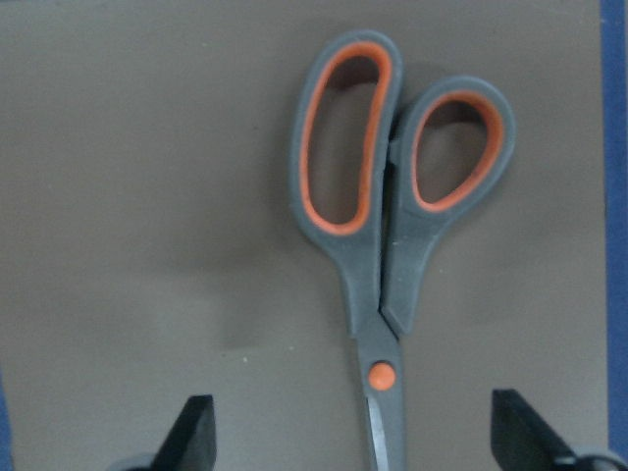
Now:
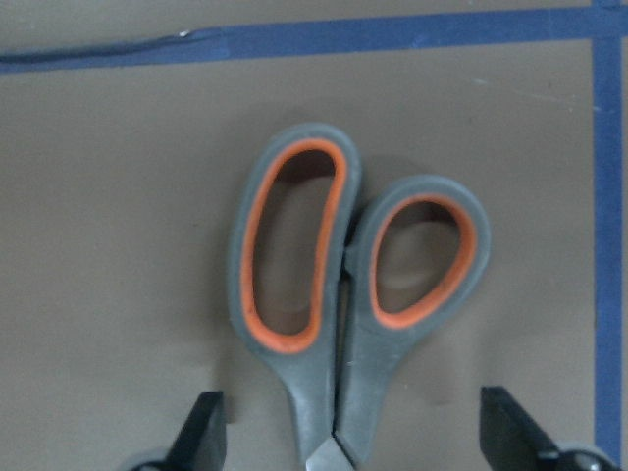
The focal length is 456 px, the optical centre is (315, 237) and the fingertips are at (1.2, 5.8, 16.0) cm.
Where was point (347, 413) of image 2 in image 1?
[392, 288]
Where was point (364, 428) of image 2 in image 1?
[407, 302]
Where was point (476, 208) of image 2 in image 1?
[503, 103]
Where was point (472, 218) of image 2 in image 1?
[499, 111]
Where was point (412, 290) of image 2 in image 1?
[446, 182]
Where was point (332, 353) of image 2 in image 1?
[378, 235]
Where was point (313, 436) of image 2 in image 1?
[362, 310]
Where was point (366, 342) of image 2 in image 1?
[408, 224]
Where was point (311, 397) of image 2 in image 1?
[360, 275]
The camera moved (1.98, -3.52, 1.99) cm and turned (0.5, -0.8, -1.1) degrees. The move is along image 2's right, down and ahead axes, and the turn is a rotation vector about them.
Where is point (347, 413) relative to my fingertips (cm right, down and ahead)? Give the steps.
Same point in image 1: (392, 288)
Lens distortion: small
Corrected for the turn = (392, 288) rotated by (-0.5, 0.8, 1.1) degrees = (398, 294)
Parallax in y = 294 - 413 = -119 px
Pixels from centre = 294 - 237 = 57 px
Depth = (focal length * move down - pixels from centre * move ahead) / parallax = (456 * (-3.52) - 57 * 1.99) / (-119) = (-1605.12 - 113.43) / (-119) = -1718.55 / (-119) = 14.4 cm
Right of the camera = (x - centre x) * depth / focal length = (347 - 315) * 14.4 / 456 = 1.0 cm
Down from the camera = (y - centre y) * depth / focal length = (413 - 237) * 14.4 / 456 = 5.6 cm
Offset = (right, down, depth) - fingertips = (1.0, 5.6, 14.4) - (1.2, 5.8, 16.0) = (-0.2, -0.2, -1.6) cm
Would the fingertips close on that exact spot? yes
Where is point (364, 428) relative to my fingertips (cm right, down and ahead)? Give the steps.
Same point in image 1: (407, 302)
Lens distortion: small
Corrected for the turn = (407, 302) rotated by (-0.5, 0.8, 1.1) degrees = (412, 308)
Parallax in y = 308 - 428 = -120 px
Pixels from centre = 308 - 237 = 71 px
Depth = (focal length * move down - pixels from centre * move ahead) / parallax = (456 * (-3.52) - 71 * 1.99) / (-120) = (-1605.12 - 141.29) / (-120) = -1746.41 / (-120) = 14.6 cm
Right of the camera = (x - centre x) * depth / focal length = (364 - 315) * 14.6 / 456 = 1.6 cm
Down from the camera = (y - centre y) * depth / focal length = (428 - 237) * 14.6 / 456 = 6.1 cm
Offset = (right, down, depth) - fingertips = (1.6, 6.1, 14.6) - (1.2, 5.8, 16.0) = (0.4, 0.3, -1.4) cm
Would the fingertips close on that exact spot? yes
